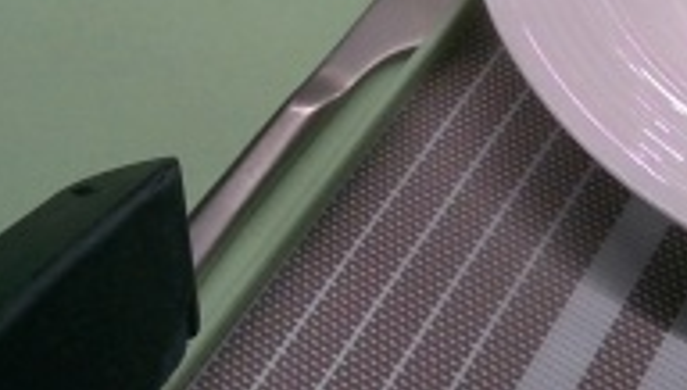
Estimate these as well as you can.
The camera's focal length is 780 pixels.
Prompt: What's the 3D distance the surface at column 352, row 295 to the surface at column 288, row 109? Round it.
Response: 5 cm

Prompt: What's the 3D distance the surface at column 449, row 320 to the surface at column 245, row 280? Round it.
Response: 5 cm

Prompt: What's the 3D distance the surface at column 491, row 223 to the surface at column 123, row 152? Round it.
Response: 10 cm

Prompt: Find the distance between the surface at column 449, row 320 and the camera. Round it.
Response: 18 cm

Prompt: How far away does the surface at column 288, row 109 sit from the point where this was shot? Round it.
Response: 21 cm

